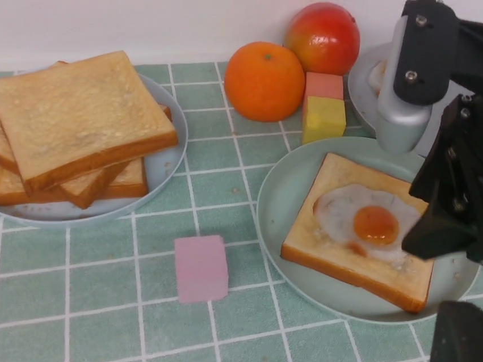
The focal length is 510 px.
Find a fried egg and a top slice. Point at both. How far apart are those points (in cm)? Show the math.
Fried egg: at (366, 219), depth ≈ 41.7 cm
Top slice: at (84, 121), depth ≈ 39.0 cm
Gap in the image plane ≈ 23.2 cm
Depth gap = 41.7 - 39.0 = 2.7 cm
Distance = √(gap in the image plane² + depth gap²) = √(23.2² + 2.7²) = 23.4 cm
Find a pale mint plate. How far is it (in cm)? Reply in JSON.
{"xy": [349, 301], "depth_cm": 39.6}
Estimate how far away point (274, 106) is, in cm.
48.6
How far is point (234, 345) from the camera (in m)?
0.369
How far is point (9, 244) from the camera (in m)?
0.396
